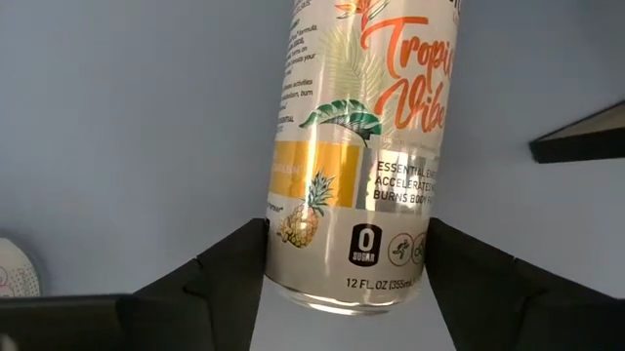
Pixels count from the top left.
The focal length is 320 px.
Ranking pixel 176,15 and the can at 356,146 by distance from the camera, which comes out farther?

pixel 176,15

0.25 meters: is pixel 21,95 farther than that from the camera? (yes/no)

No.

